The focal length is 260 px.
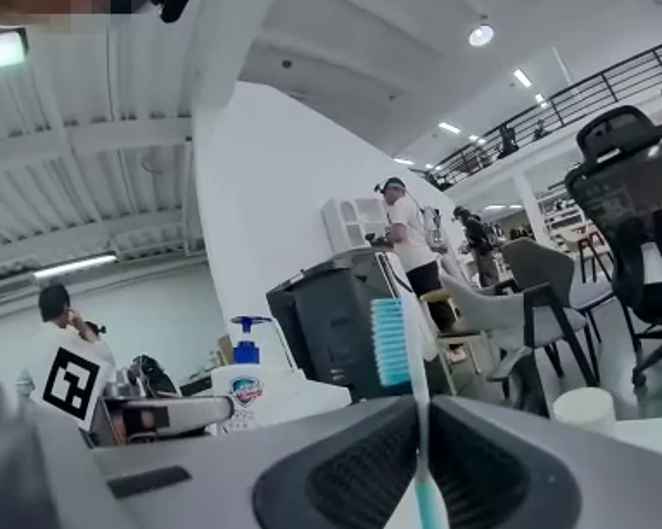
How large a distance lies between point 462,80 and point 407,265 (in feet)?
18.645

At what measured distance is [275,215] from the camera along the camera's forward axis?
275.6 centimetres

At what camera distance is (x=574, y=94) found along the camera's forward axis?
10.474 feet

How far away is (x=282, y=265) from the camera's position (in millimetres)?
2615

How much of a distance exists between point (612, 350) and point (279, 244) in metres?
2.832

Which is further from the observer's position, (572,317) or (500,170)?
(500,170)

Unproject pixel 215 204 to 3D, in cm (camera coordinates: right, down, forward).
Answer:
(-71.8, -35.7, 163.8)

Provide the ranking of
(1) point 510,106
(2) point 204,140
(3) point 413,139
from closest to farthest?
(2) point 204,140, (1) point 510,106, (3) point 413,139

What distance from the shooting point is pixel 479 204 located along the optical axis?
18.108ft

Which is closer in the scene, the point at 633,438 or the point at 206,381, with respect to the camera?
the point at 633,438

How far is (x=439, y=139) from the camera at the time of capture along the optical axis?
20.308ft

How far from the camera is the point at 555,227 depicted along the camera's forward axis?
391.5 centimetres

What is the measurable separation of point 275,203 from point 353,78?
15.333ft

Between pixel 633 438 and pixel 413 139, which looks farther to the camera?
pixel 413 139

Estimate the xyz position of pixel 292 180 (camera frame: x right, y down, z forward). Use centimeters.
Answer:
(-45.1, -93.3, 299.5)

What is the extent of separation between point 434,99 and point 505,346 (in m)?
6.660

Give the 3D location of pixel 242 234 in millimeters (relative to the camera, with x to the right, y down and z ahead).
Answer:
(-543, -183, 1664)

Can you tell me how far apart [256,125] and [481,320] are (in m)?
3.165

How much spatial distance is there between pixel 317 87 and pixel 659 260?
6.778m

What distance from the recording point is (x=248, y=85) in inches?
122.48

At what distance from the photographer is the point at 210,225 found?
5.275 ft

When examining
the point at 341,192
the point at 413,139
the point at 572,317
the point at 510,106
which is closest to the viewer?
the point at 572,317

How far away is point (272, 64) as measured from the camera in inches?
192.40
